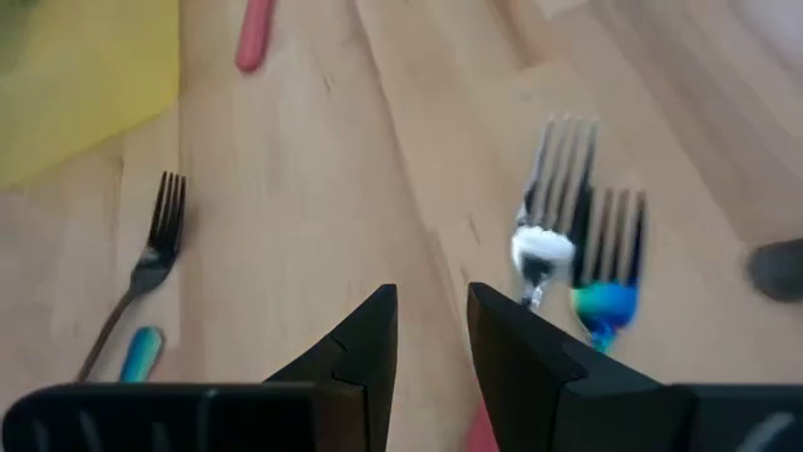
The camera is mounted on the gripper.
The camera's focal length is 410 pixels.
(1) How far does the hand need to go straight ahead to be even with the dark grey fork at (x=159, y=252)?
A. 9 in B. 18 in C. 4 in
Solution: C
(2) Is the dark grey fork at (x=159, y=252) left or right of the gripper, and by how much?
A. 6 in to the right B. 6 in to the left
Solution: B
